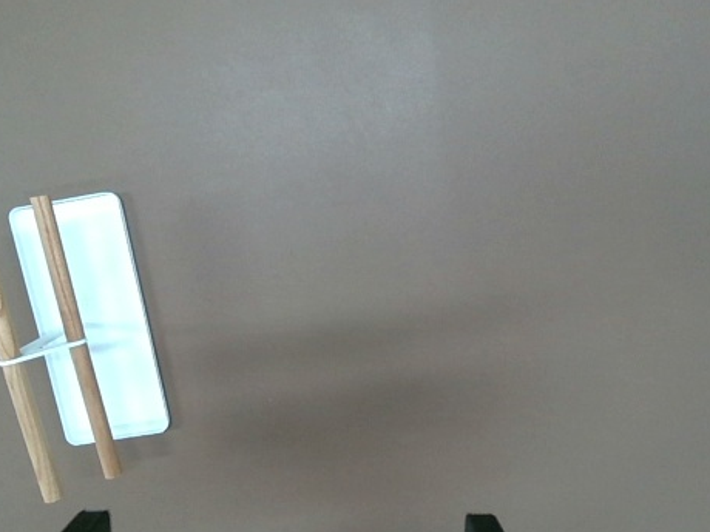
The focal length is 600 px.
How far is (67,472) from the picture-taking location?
58.9 centimetres

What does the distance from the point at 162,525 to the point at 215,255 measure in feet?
0.96

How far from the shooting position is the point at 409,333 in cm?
58.1

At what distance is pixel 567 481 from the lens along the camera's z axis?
609 mm

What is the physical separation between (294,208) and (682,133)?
0.36m

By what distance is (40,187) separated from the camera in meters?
0.55

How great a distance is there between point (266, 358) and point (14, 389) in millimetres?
220

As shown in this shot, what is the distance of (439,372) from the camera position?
1.926 feet

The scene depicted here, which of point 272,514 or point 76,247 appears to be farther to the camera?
point 272,514

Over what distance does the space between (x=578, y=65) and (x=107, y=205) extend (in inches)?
17.56

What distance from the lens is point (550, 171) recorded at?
56.3 centimetres

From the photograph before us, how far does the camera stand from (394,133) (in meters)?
0.55

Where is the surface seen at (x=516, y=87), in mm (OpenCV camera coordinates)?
(144, -160, 551)

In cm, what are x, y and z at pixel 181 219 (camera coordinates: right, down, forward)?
(-16.3, -4.3, 55.6)

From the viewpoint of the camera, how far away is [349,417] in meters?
0.59

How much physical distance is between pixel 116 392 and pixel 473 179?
1.314 ft

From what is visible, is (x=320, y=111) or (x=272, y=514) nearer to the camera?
(x=320, y=111)

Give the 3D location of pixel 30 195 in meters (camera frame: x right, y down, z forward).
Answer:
(-0.304, -0.066, 0.548)

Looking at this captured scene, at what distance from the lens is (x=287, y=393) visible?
58.5 centimetres

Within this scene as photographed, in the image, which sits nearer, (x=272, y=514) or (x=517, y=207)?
(x=517, y=207)

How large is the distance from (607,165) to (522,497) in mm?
339
